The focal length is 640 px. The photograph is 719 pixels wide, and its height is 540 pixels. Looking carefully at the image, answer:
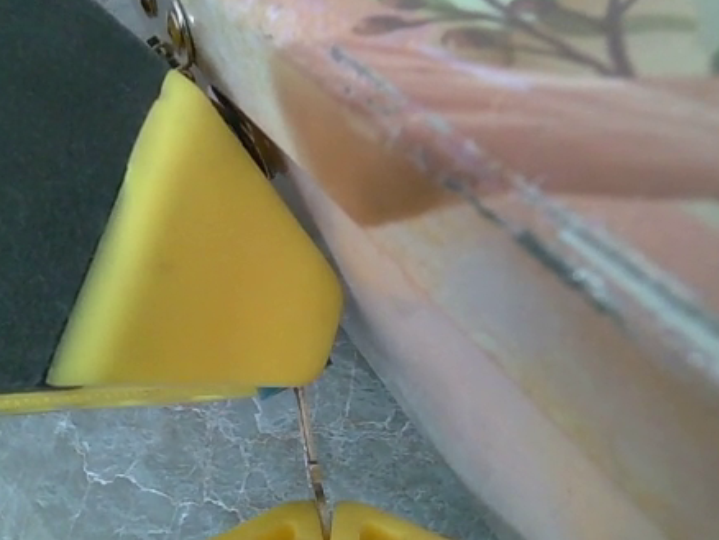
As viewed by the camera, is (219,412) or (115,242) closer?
(115,242)

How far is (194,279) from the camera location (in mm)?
68

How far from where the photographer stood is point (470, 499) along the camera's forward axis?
158 millimetres

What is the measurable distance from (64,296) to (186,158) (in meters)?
0.019

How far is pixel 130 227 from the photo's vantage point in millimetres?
63

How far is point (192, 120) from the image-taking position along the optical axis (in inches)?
2.71

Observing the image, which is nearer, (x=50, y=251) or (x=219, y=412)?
(x=50, y=251)

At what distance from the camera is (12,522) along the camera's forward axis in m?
0.202

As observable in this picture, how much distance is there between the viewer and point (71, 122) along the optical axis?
0.064 m

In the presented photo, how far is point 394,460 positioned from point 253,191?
0.114 meters

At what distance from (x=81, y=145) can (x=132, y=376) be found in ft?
0.078

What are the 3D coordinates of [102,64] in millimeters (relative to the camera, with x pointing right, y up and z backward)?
(-27, 21, -66)

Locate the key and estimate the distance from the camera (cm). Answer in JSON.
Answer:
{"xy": [311, 450], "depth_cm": 17.4}

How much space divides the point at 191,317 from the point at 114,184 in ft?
0.052

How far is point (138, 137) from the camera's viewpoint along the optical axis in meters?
0.066

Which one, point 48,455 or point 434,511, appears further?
point 48,455

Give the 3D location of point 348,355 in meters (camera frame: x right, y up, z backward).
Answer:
(-0.003, -0.025, -0.190)

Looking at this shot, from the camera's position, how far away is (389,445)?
0.564ft
